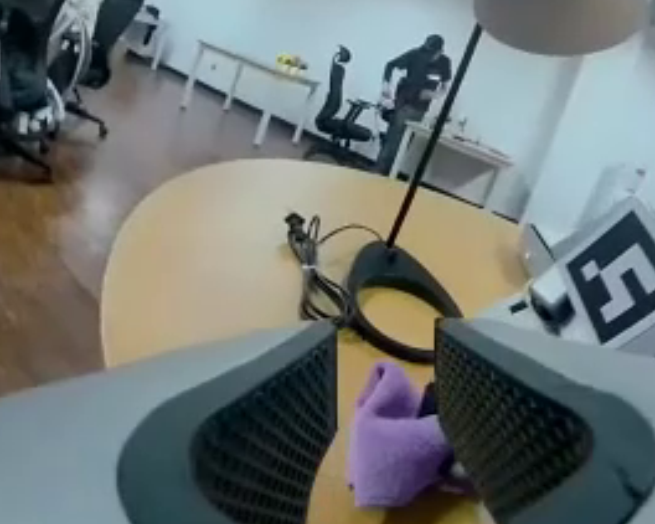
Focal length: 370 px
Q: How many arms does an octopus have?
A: Eight
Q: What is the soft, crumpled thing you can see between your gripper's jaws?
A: A purple cloth
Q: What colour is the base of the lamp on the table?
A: Black
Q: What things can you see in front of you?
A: I can see a table with a lamp, its coiled cable, a purple cloth and a black-and-white marker on it, with office chairs, white tables and a person in the background.
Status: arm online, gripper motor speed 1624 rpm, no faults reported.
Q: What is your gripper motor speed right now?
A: My gripper motor speed is 1624 rpm.
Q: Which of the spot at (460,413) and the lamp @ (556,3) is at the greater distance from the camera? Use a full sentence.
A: From the camera's viewpoint, the farther of the spot at (460,413) and the lamp @ (556,3) is the lamp @ (556,3).
